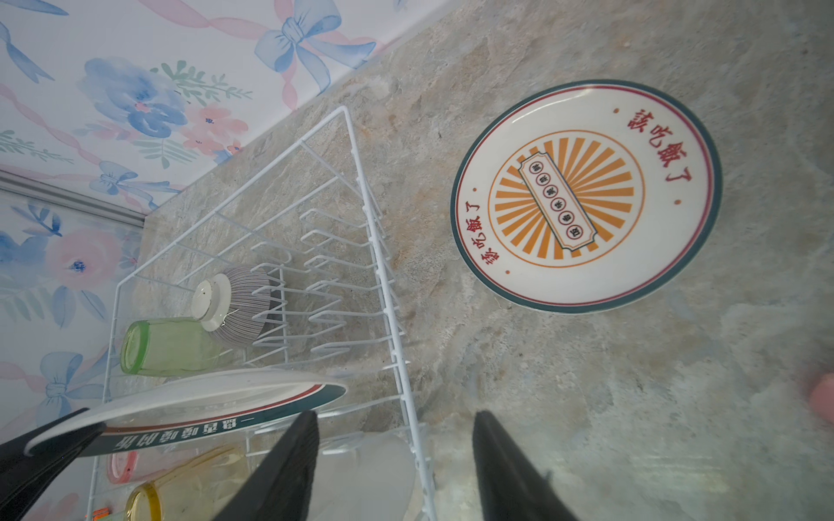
> How far is the green tumbler at (x=166, y=346) laterally from where the fingertips are, in inches? Reply in plain English.
Looks like 11.4 inches to the left.
> find the forward offset of the green tumbler at (x=166, y=346) from the fingertips along the gripper's pointing direction
Measure in inches. Reply in plain English.
Roughly 9.1 inches ahead of the tips.
